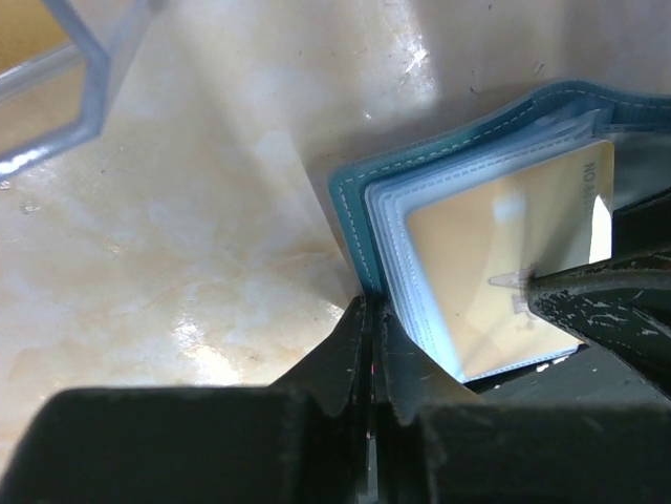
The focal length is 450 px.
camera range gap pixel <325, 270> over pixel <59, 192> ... 3 centimetres
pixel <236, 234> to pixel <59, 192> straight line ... 4 centimetres
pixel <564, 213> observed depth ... 12 centimetres
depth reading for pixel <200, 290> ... 13 centimetres
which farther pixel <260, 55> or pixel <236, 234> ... pixel <236, 234>
